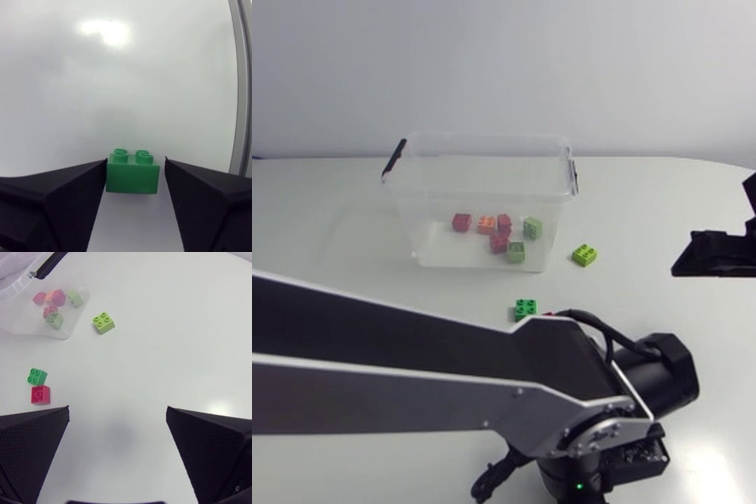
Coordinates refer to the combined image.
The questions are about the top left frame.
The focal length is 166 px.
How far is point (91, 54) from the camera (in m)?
0.124
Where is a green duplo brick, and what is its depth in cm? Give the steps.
Location: (132, 173)
Endpoints: (106, 170), (158, 173)
Apparent size = √((158 - 106)² + (173 - 170)²) = 52 px
Actual size ≈ 3.0 cm
Distance from the camera = focal length × actual size / apparent size = 166 × 3.0 / 52 = 9.6 cm
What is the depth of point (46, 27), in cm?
12.1
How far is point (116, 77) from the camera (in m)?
0.126
